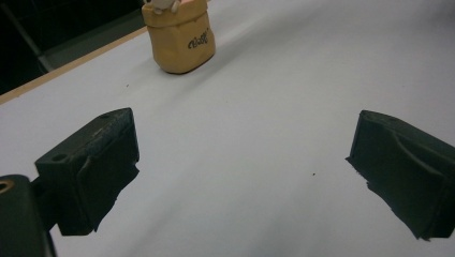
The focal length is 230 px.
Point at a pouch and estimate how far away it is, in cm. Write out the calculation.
Location: (179, 35)
Edges: (151, 40), (210, 28)
Apparent size = sqrt((210 - 151)**2 + (40 - 28)**2) = 60 px
Physical size ~ 7.6 cm
Distance = focal length * physical size / apparent size = 230 * 7.6 / 60 = 29.1 cm
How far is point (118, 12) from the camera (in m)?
1.604
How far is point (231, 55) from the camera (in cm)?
31.7
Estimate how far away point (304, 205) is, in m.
0.147
